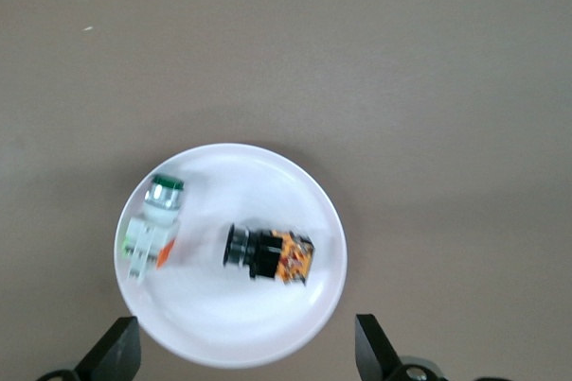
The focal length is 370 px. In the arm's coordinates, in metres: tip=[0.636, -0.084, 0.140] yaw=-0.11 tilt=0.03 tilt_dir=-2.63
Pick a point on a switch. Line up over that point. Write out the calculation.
Switch: at (271, 253)
Spot straight below the gripper: (258, 247)
Error right in the picture: about 0.010 m
Error up in the picture: about -0.005 m
Picture right, in the arm's axes = (cos(yaw), sin(yaw)) = (cos(-0.11), sin(-0.11)) = (0.994, -0.110)
Picture up, in the arm's axes = (-sin(yaw), cos(yaw)) = (0.110, 0.994)
Move = error right * picture right + error up * picture up = 0.010 * (0.994, -0.110) + (-0.005) * (0.110, 0.994) = (0.009, -0.006) m
New position = tip + move = (0.636, -0.084) + (0.009, -0.006) = (0.645, -0.090) m
Distance to move = sqrt(0.009^2 + (-0.006)^2) = 0.011 m
Lined up before moving (within 0.02 m)? 0.011 < 0.02, so yes
